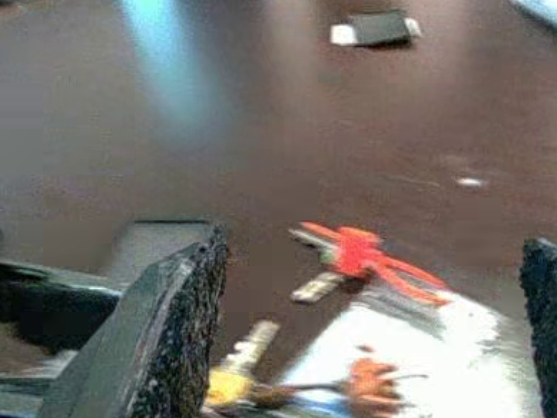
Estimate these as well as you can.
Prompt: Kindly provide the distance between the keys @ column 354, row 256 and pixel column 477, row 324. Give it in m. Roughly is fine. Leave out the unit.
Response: 0.07

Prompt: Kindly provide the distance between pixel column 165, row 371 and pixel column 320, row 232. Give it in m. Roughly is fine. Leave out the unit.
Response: 0.25

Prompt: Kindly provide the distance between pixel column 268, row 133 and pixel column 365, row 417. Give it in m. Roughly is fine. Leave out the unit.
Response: 0.26

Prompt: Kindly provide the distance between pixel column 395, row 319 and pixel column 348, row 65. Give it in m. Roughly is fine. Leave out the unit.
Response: 0.32

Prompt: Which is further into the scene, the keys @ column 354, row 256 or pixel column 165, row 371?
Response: keys @ column 354, row 256

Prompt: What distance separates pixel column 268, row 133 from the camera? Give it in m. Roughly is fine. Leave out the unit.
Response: 0.45

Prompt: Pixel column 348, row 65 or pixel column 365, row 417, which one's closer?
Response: pixel column 365, row 417

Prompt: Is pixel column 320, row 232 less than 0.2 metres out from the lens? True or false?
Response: false

